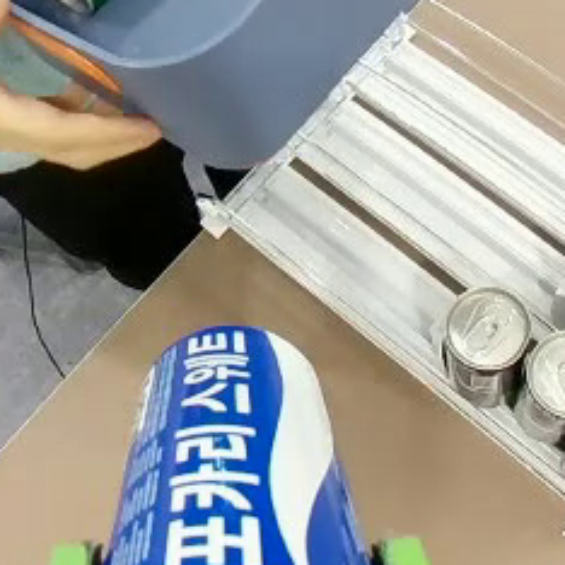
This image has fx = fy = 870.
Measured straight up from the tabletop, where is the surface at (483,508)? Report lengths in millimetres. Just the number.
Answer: 0
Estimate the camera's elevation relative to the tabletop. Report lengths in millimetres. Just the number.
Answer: 619
